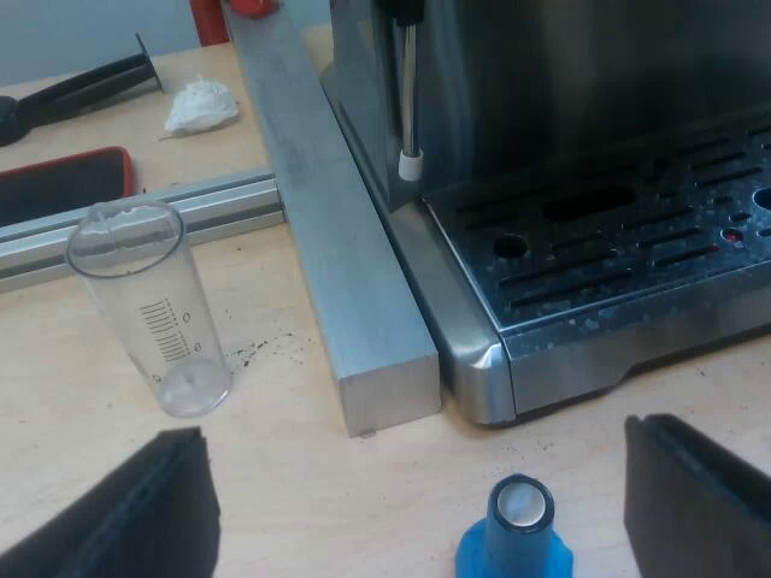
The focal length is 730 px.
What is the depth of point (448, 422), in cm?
38.3
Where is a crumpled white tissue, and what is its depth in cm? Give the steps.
Pixel: (198, 105)
Opposite edges: (168, 113), (234, 96)
Apparent span = √((234 − 168)² + (113 − 96)²) = 68 px
Real span ≈ 5.4 cm
Distance = focal length × real span / apparent span = 730 × 5.4 / 68 = 58.0 cm
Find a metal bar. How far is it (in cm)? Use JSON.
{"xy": [331, 229], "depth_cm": 41.8}
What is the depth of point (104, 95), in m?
0.61
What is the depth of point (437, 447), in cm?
37.3
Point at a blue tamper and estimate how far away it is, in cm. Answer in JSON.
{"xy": [518, 536], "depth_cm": 27.1}
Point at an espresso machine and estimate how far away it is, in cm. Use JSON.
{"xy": [625, 242], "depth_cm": 38.6}
